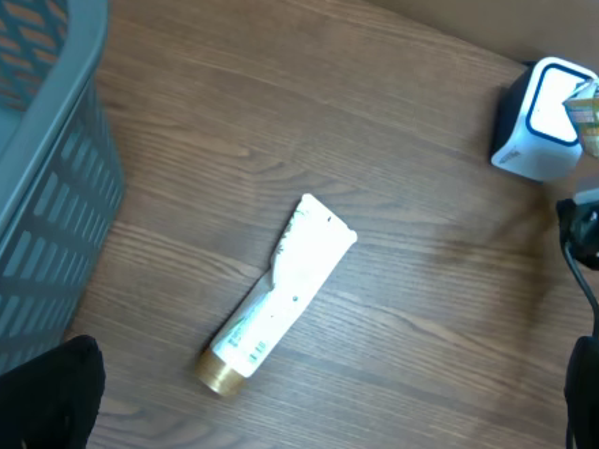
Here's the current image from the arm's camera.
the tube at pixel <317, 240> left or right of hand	left
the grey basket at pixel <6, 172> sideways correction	14.2 cm left
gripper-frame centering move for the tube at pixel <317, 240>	1.1 cm left, then 16.4 cm down
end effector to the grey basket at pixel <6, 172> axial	11.0 cm
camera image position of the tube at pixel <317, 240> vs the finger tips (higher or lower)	higher
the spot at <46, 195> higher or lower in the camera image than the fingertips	higher
